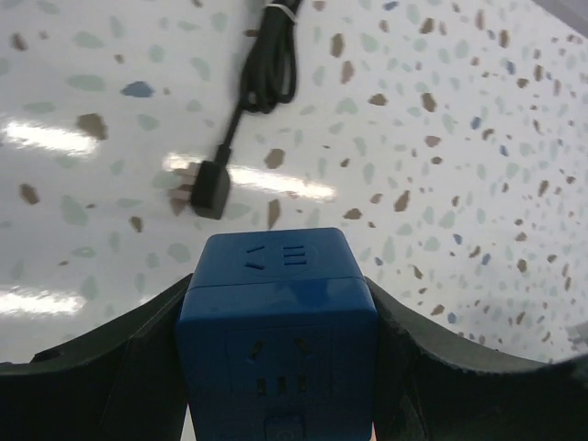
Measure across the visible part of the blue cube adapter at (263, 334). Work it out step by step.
Real size ≈ 5.6 cm
Edge pixels: (176, 334), (377, 334)
Apparent size = 377 − 176 = 201 px
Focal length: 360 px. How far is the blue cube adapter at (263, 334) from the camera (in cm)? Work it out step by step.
Distance from the camera = focal length × real size ÷ apparent size = 360 × 5.6 ÷ 201 = 10.0 cm
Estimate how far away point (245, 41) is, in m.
0.270
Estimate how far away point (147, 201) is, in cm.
25.5
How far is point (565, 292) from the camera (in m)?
0.500
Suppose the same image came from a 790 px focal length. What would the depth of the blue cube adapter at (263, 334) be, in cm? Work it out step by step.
Distance from the camera = focal length × real size ÷ apparent size = 790 × 5.6 ÷ 201 = 22.0 cm
